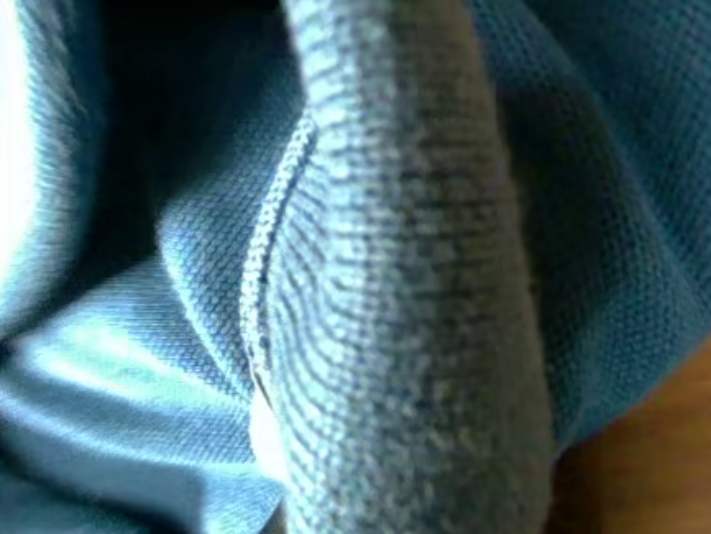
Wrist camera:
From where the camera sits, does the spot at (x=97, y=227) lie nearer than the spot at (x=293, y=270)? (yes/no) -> No.
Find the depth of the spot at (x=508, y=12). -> About 6.9 centimetres.
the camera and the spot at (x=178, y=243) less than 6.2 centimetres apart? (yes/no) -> No.
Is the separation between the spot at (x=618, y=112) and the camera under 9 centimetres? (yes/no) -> Yes.
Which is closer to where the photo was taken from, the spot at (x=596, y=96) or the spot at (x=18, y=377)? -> The spot at (x=596, y=96).
